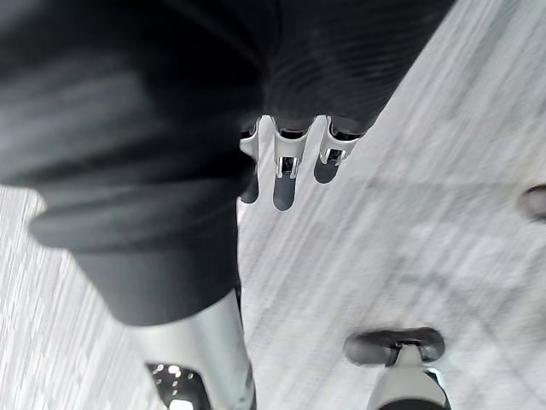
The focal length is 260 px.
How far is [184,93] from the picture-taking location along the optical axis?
0.044m

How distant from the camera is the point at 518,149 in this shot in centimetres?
44.6

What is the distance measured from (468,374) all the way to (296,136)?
59.7cm

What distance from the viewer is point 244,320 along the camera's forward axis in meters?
0.715

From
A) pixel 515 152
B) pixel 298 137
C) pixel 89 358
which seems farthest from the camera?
pixel 89 358

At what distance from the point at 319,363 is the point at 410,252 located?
0.328m

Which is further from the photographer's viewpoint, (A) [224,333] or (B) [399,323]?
(B) [399,323]

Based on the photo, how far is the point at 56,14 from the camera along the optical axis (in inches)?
1.26

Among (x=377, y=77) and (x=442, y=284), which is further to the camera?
(x=442, y=284)

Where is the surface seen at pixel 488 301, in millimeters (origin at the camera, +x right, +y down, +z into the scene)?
(401, 153, 462)

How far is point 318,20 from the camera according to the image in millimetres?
54

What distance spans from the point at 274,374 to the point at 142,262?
0.730 meters

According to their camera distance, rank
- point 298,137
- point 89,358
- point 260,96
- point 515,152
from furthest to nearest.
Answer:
1. point 89,358
2. point 515,152
3. point 298,137
4. point 260,96

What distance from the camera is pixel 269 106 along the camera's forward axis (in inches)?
3.23

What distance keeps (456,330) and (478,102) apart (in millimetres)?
428

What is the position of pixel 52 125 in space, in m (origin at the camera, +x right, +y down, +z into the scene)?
(-0.033, -0.014, 0.040)

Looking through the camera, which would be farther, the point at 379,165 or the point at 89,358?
the point at 89,358

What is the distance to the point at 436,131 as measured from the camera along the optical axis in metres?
0.502

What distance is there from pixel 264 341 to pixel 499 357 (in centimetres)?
48.4

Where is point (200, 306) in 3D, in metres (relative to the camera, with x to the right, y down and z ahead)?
(-0.015, 0.021, 0.060)

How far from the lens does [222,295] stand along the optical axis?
63mm

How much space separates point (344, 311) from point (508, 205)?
0.365 meters

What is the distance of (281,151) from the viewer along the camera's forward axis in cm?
14.1
